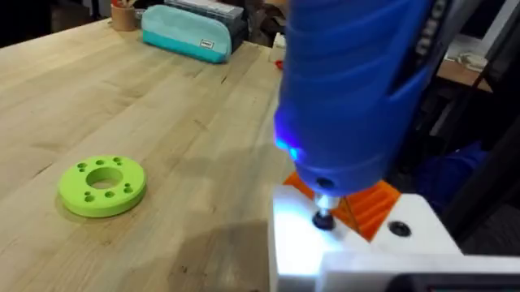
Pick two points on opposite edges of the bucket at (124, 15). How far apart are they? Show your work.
Physical span ~ 5.5 cm
Opposite edges: (112, 18), (135, 18)
Span in pixels = 135 - 112 = 23 px
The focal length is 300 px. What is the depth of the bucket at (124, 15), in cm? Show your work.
Distance from the camera = focal length * physical span / span in pixels = 300 * 5.5 / 23 = 71.7 cm
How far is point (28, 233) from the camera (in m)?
0.283
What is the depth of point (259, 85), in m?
0.649
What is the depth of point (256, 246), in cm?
32.2
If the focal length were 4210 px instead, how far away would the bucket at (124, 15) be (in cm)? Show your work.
Distance from the camera = focal length * physical span / span in pixels = 4210 * 5.5 / 23 = 1006.7 cm
